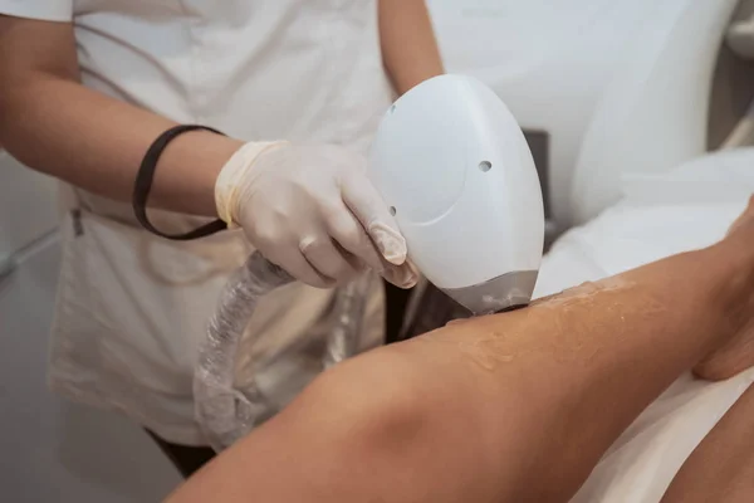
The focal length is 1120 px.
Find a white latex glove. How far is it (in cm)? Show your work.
Location: (313, 213)
Opposite edges: (225, 165), (416, 273)
Size in pixels = sqrt((416 - 225)^2 + (273 - 165)^2) = 219 px
True size ≈ 16.3 cm
Distance = focal length * true size / size in pixels = 1120 * 16.3 / 219 = 83.4 cm
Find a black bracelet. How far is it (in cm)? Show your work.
Location: (150, 177)
Opposite edges: (160, 135), (176, 240)
Size in pixels = sqrt((176 - 160)^2 + (240 - 135)^2) = 106 px
True size ≈ 8.4 cm
Distance = focal length * true size / size in pixels = 1120 * 8.4 / 106 = 88.8 cm
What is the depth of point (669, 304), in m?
0.90
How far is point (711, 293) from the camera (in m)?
0.94
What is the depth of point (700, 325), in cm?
91.7
